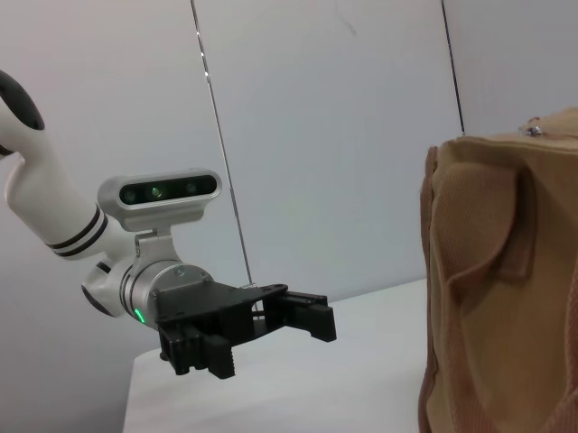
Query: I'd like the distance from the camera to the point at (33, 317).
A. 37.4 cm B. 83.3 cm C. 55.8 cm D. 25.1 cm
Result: B.
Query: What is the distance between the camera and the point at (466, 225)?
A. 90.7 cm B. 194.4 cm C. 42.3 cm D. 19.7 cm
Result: D.
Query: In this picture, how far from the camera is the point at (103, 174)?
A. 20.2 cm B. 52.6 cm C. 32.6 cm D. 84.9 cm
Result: D.
